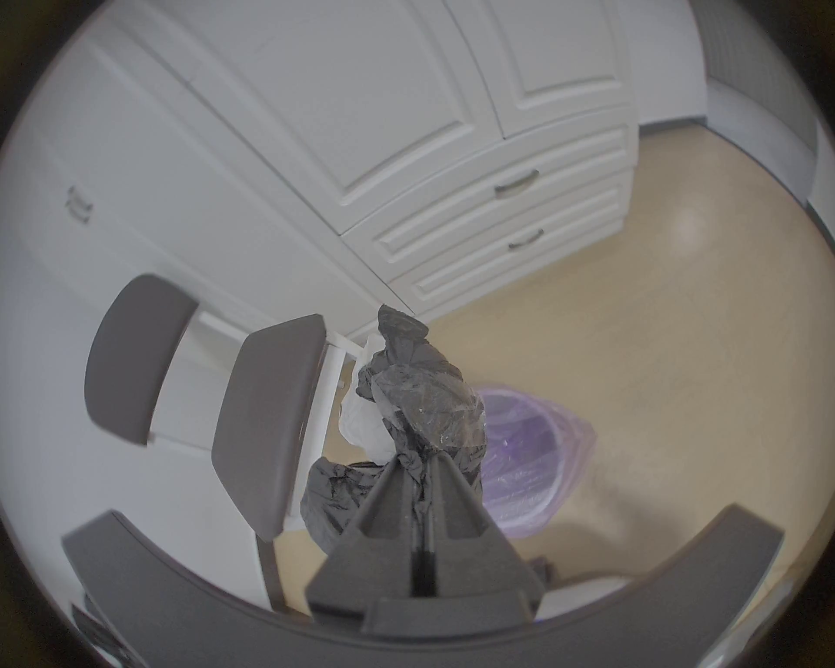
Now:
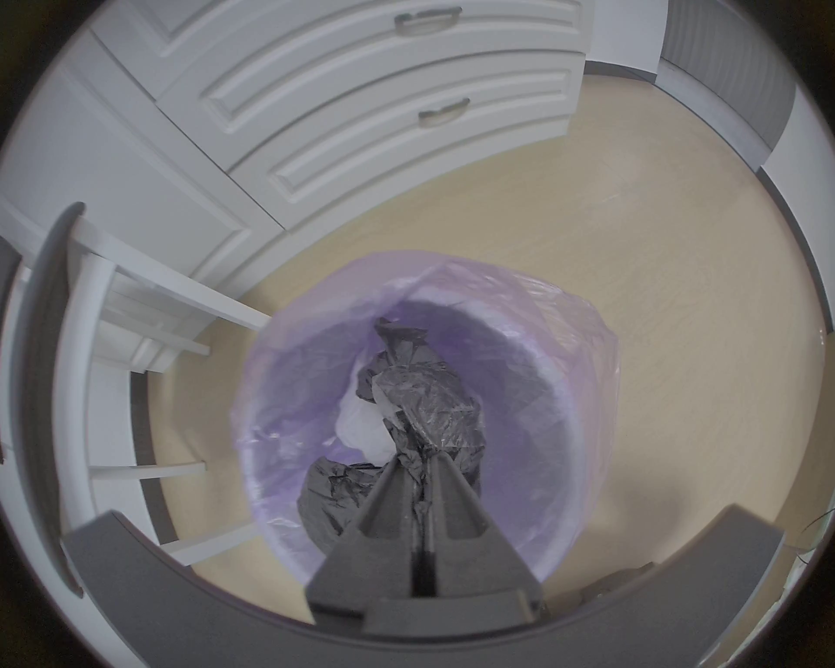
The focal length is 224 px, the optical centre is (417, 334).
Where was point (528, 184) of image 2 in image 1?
[586, 285]
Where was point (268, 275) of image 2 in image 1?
hidden
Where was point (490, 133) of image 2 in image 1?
[559, 245]
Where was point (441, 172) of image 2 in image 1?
[522, 274]
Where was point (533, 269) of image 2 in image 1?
[582, 356]
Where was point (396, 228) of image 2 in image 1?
[491, 319]
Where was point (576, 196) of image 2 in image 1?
[621, 294]
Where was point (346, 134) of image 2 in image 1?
[462, 262]
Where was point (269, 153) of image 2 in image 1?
[414, 274]
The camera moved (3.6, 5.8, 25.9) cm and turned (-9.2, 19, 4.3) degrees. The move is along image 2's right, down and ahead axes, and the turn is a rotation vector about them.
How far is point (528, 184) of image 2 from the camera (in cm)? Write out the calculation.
Same point in image 1: (586, 285)
Lens distortion: too large to triangulate
Depth by eye ~ 42.0 cm
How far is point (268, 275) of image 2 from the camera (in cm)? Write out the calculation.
Same point in image 1: hidden, so can't triangulate
Depth by eye ~ 51.5 cm
